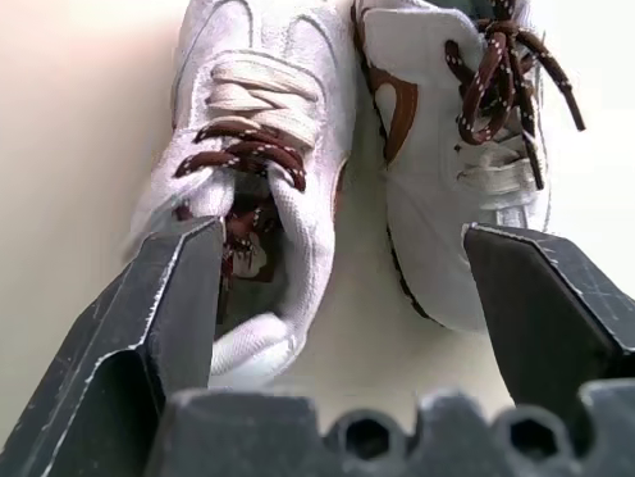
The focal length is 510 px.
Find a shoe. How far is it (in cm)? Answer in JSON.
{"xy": [256, 154], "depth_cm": 14.5}
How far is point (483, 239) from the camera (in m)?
0.098
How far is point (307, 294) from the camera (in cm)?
15.3
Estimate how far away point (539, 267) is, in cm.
7.6
